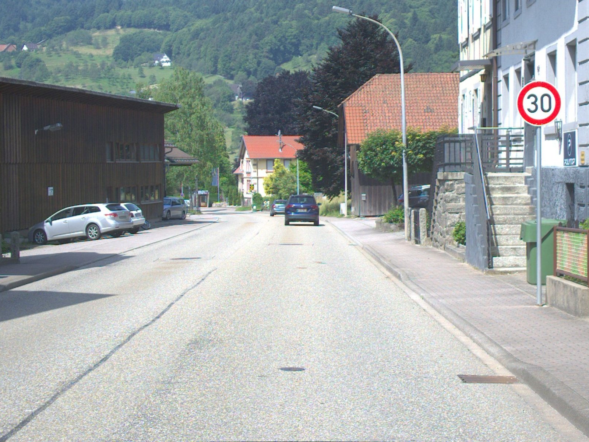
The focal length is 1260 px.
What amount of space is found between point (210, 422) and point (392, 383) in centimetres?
232

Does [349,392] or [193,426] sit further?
[349,392]

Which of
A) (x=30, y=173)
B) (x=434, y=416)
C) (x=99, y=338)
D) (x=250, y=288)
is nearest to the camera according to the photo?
(x=434, y=416)

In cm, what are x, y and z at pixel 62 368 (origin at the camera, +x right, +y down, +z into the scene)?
(-206, 130, 1119)

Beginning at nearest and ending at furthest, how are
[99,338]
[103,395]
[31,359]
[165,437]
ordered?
[165,437]
[103,395]
[31,359]
[99,338]

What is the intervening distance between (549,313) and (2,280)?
36.0 ft

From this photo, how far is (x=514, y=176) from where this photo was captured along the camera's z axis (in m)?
25.4

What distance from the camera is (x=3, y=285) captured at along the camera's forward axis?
72.4 ft

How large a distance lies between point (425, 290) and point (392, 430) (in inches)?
494

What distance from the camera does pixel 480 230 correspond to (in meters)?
25.7

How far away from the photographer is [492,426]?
28.2 ft

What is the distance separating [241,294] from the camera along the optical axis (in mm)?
19405

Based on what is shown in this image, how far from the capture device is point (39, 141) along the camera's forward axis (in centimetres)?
5691

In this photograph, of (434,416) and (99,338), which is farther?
(99,338)

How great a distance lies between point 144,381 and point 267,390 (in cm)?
111

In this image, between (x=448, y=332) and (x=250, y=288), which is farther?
(x=250, y=288)

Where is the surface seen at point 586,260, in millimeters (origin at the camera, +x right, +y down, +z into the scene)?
(3591, 489, 15527)

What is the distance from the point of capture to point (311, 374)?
35.7 ft

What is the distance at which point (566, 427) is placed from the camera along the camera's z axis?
8583 mm

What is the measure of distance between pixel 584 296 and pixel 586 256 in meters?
0.66

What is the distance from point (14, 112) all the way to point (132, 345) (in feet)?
142

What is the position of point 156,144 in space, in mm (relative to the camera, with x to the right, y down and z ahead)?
(-8101, -4459, 74004)

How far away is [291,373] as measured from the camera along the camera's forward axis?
1110cm
